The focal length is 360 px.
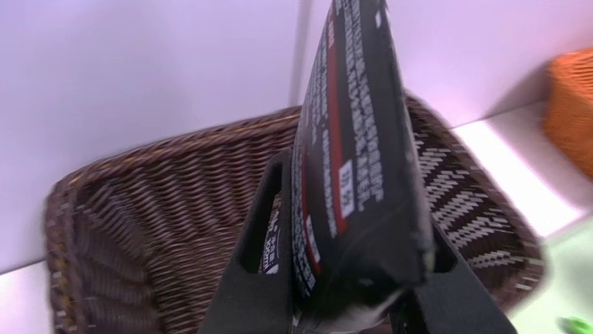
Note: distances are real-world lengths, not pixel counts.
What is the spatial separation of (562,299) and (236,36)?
0.36m

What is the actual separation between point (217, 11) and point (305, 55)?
0.07m

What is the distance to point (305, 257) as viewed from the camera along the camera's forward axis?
74mm

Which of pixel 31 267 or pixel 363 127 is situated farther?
pixel 31 267

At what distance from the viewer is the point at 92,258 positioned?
0.730 feet

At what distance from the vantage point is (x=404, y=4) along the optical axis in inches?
10.24

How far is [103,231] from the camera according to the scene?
0.25 m

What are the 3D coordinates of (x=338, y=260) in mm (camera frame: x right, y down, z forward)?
(7, 16, 59)

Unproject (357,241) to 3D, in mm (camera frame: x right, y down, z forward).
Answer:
(9, 11, 54)

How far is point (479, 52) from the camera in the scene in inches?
13.84

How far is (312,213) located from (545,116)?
50.6 cm

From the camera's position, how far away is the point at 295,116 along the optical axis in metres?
0.28

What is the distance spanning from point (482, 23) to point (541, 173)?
0.21m

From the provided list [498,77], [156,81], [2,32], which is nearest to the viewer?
[2,32]

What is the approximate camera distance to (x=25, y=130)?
21.0cm

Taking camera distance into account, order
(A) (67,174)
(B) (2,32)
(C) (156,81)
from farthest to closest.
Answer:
(A) (67,174), (C) (156,81), (B) (2,32)

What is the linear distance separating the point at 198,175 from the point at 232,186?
3.5 cm

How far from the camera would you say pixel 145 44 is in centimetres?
20.2

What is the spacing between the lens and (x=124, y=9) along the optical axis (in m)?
0.18

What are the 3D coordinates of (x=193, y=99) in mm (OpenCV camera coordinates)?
(-70, -46, 245)

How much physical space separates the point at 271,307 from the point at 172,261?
0.26m

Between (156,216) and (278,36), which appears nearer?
(278,36)

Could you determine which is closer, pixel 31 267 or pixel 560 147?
pixel 31 267
